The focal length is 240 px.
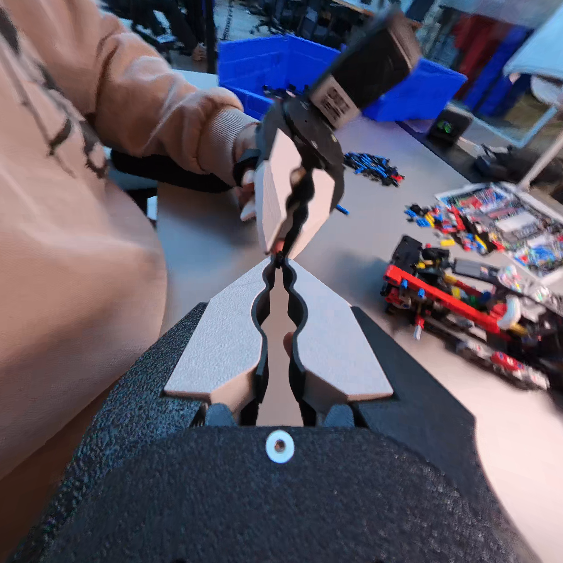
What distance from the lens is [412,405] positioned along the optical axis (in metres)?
0.06

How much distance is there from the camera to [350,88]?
19.1 centimetres

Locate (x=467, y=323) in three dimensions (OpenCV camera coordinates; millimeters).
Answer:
(177, 40, 225)

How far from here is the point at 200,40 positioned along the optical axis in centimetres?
283.6

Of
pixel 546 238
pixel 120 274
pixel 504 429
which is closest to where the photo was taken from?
pixel 120 274

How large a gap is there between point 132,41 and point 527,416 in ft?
1.79

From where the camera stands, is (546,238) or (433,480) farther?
(546,238)

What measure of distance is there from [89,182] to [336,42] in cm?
395.5

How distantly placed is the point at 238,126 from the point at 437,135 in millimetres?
604

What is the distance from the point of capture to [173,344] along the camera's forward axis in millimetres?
78

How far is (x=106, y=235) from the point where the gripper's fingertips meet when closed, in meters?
0.14

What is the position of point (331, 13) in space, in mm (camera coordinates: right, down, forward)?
(577, -3076, 2710)

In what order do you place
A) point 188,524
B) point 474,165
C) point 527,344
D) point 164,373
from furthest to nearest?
point 474,165
point 527,344
point 164,373
point 188,524

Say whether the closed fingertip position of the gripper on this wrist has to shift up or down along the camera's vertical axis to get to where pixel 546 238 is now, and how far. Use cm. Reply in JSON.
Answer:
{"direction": "up", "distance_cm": 5.3}

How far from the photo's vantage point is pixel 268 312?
0.12 m

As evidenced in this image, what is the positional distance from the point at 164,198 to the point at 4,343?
0.24 m

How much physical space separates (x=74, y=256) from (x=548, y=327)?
367 mm

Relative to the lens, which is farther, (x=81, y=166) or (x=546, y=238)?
(x=546, y=238)

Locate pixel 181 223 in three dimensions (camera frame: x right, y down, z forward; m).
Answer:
(-0.117, -0.069, 0.278)

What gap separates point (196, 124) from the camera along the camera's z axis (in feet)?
0.84

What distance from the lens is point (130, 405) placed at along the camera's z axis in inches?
2.38

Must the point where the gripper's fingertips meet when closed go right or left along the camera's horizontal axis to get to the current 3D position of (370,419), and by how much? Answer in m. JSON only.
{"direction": "right", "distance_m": 0.022}

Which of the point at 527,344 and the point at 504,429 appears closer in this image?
the point at 504,429

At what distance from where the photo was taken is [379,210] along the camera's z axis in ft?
1.19

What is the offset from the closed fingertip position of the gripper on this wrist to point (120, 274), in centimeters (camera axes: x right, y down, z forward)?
(-11.4, 1.0, 1.4)

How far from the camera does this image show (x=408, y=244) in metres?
0.25

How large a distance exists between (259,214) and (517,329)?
270mm
